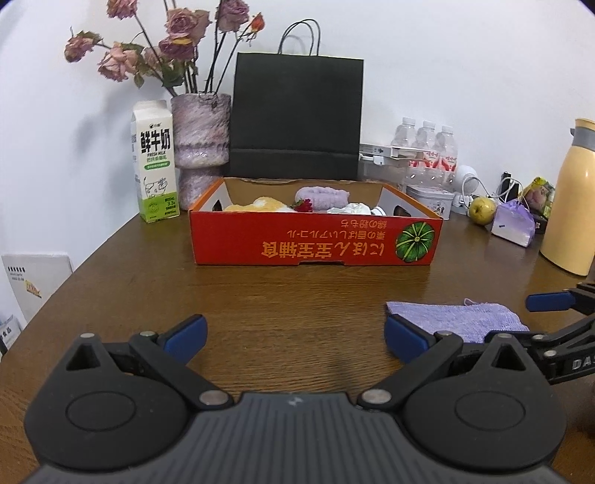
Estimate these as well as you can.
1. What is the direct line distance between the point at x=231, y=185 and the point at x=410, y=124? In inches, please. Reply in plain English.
The point at x=231, y=185 and the point at x=410, y=124 sit about 17.6 inches from each other.
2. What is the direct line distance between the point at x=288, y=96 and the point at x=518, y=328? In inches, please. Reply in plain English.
The point at x=288, y=96 and the point at x=518, y=328 sit about 20.2 inches from each other.
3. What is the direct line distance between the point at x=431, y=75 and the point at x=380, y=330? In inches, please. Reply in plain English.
The point at x=431, y=75 and the point at x=380, y=330 sit about 26.7 inches from each other.
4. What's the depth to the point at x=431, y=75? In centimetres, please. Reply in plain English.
From the lens, the point at x=431, y=75 is about 56.4 centimetres away.
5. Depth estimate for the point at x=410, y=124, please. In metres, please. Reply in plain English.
The point at x=410, y=124 has a depth from the camera of 0.588 metres.
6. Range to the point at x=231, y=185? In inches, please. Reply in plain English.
From the viewpoint of this photo, the point at x=231, y=185 is 20.3 inches away.
